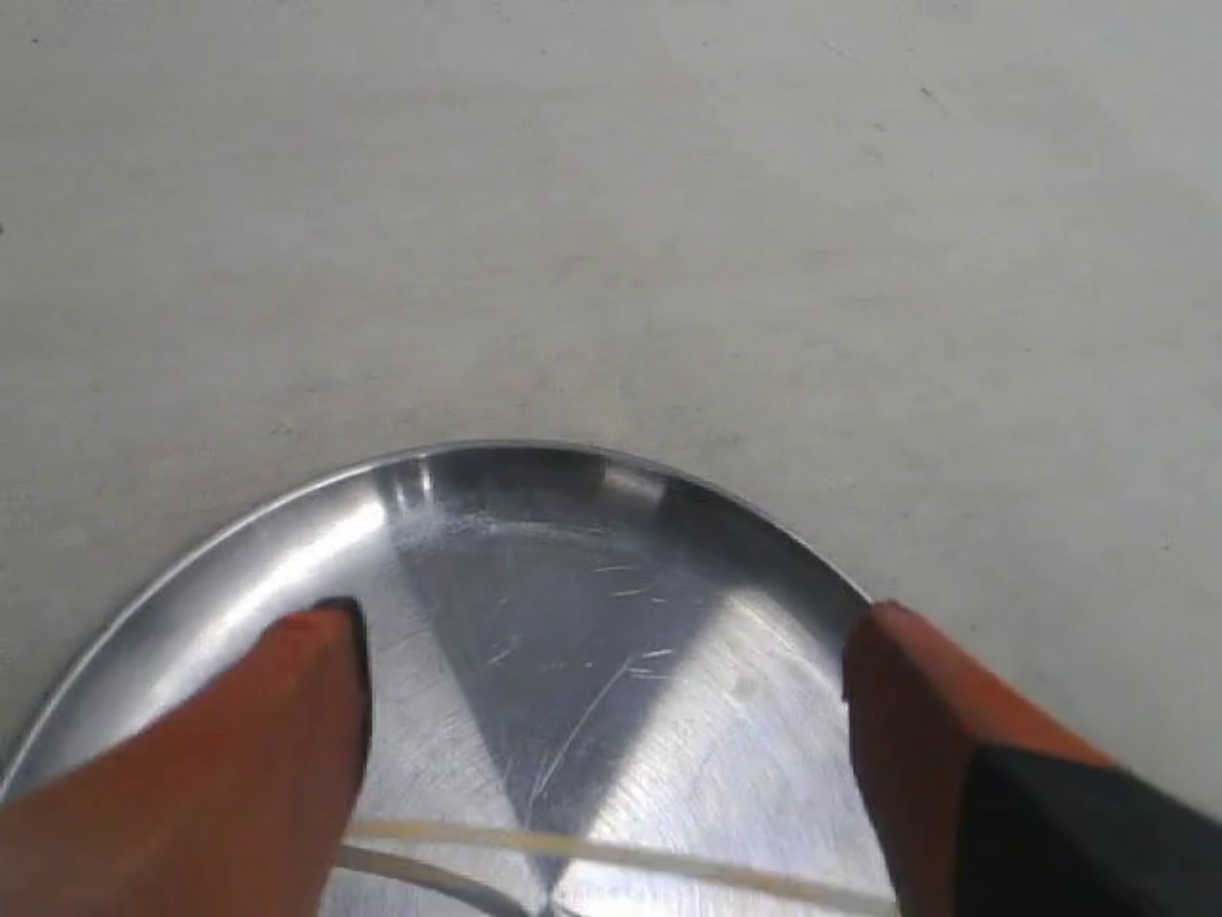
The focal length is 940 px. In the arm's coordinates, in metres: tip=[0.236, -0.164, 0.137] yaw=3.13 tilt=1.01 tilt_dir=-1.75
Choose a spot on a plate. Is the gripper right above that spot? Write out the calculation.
Plate: pixel (604, 640)
Where the gripper would land: (469, 867)
Gap right in the image ≈ 0.032 m
Gap up in the image ≈ 0.059 m
Image right, in the arm's axes = (cos(yaw), sin(yaw)) = (cos(3.13), sin(3.13)) = (-1.000, 0.012)
Image up, in the arm's axes = (-sin(yaw), cos(yaw)) = (-0.012, -1.000)
Move = gap right × image right + gap up × image up = 0.032 × (-1.000, 0.012) + 0.059 × (-0.012, -1.000) = (-0.033, -0.059) m
Goal = tip + move = (0.236, -0.164) + (-0.033, -0.059) = (0.203, -0.223) m
Length of the move = √((-0.033)² + (-0.059)²) = 0.068 m
Lined up (within 0.02 m)? 0.068 ≥ 0.02, so no
